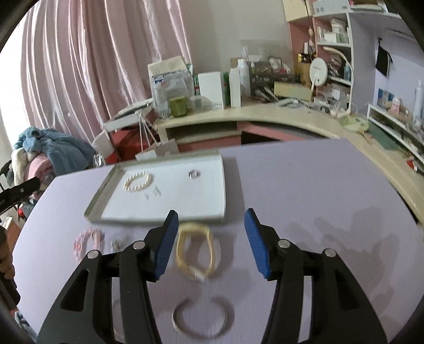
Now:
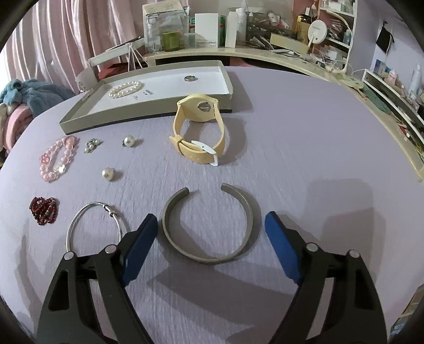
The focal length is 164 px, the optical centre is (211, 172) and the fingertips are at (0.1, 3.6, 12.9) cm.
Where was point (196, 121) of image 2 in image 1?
[196, 239]
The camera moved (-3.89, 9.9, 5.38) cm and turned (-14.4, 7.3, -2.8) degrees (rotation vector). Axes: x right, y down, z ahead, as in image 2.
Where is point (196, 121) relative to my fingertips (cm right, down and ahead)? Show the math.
Same point in image 1: (196, 239)
Lens distortion: too large to triangulate
Depth by eye ≈ 19.4 cm
Right of the camera ≈ -1.9 cm
Down from the camera ≈ -6.2 cm
Offset = (right, down, depth) - fingertips = (-1.9, -6.2, 19.4) - (0.1, 3.6, 12.9) = (-2.0, -9.8, 6.5) cm
Between the fingers? no
